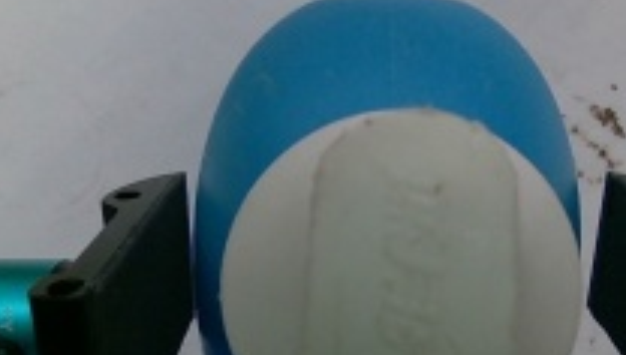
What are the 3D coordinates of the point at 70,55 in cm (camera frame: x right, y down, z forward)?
(-9.0, -4.5, 24.9)

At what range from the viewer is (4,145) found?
252 millimetres

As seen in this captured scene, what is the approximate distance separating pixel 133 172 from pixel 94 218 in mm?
23

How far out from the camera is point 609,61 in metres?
0.236

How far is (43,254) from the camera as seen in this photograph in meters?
0.252

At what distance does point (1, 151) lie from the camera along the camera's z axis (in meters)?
0.252

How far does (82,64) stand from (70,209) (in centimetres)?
5.5

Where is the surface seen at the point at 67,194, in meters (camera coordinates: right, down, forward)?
(-0.093, 0.006, 0.251)

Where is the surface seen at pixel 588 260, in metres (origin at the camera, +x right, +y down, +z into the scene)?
(0.102, 0.031, 0.237)

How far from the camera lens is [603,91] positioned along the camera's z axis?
236 millimetres

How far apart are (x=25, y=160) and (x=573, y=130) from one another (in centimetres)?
20.5

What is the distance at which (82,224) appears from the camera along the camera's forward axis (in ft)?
0.822

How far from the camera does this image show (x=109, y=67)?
24.8cm

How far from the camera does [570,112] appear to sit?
23.7cm

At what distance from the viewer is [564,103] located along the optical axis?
23.8 centimetres
